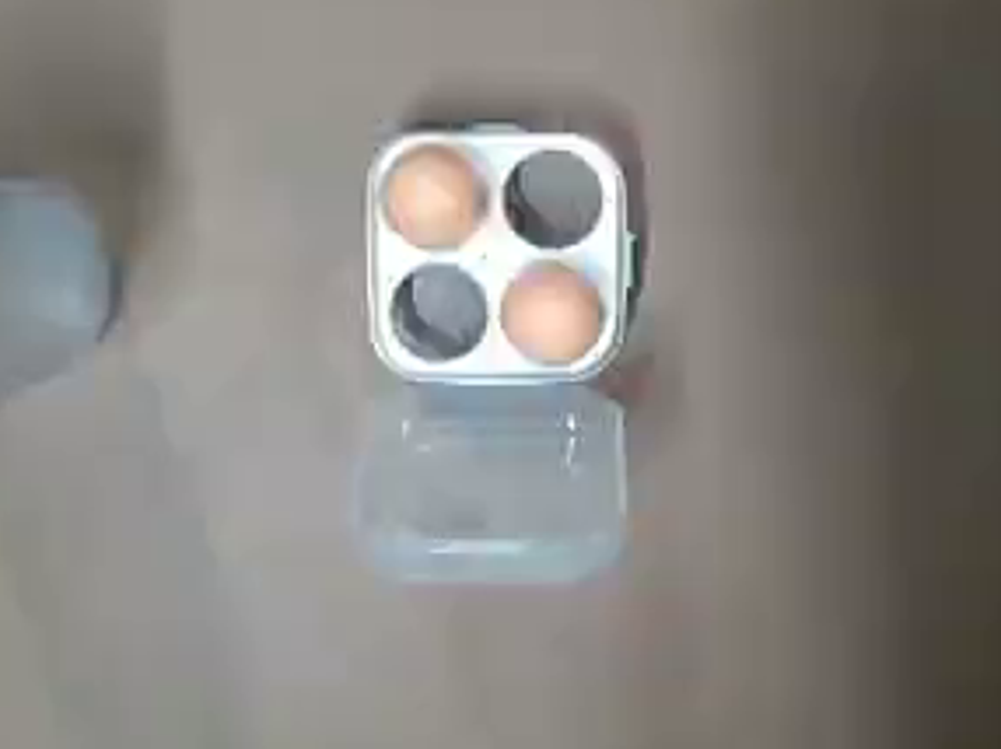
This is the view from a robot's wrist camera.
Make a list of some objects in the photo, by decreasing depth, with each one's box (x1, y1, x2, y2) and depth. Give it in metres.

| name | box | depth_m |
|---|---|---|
| white egg carton | [368, 126, 637, 385] | 0.557 |
| brown egg | [382, 144, 486, 252] | 0.543 |
| brown egg | [500, 262, 606, 368] | 0.542 |

